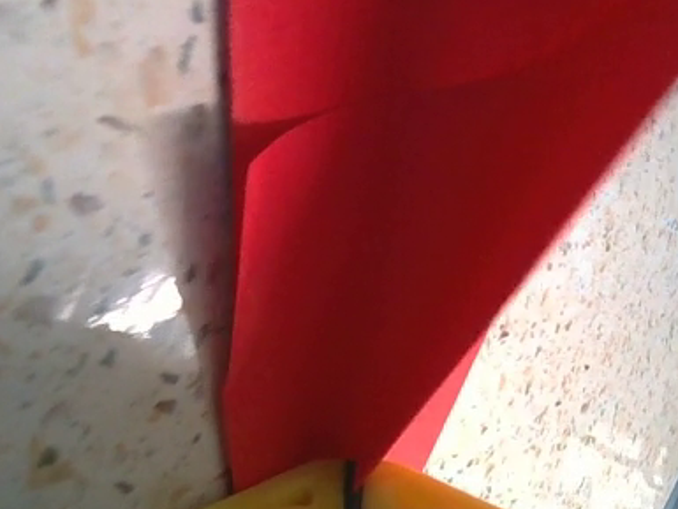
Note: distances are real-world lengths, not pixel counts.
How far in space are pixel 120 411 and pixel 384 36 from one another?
0.163 ft

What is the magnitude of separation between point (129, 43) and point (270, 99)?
17 mm

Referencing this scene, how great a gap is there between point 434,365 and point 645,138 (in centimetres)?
12.1

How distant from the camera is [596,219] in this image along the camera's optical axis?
0.161m

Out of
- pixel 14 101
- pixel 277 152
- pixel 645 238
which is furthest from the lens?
pixel 645 238

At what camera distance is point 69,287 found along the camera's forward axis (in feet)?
0.201

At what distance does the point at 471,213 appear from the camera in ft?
0.274

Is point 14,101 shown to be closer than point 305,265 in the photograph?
Yes

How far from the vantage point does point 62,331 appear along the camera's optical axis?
61mm

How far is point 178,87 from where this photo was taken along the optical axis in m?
0.066

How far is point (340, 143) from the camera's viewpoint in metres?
0.080

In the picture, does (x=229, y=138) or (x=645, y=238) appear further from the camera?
(x=645, y=238)

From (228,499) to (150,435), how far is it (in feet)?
0.040

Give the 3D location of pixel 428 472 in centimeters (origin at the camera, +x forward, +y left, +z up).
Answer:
(12.2, -1.6, -3.9)

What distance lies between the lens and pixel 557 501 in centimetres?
18.2

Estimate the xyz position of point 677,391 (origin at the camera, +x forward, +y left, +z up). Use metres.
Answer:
(0.274, -0.136, -0.055)

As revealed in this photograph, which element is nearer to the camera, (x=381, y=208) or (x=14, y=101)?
(x=14, y=101)

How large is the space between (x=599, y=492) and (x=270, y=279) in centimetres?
17.6

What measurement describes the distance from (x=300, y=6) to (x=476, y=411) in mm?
87

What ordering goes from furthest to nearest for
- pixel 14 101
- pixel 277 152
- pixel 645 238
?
pixel 645 238
pixel 277 152
pixel 14 101

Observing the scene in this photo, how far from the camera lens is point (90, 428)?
0.216 feet

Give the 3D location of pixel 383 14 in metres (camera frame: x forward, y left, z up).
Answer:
(0.078, -0.005, 0.027)

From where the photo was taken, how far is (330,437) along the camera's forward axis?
90 mm
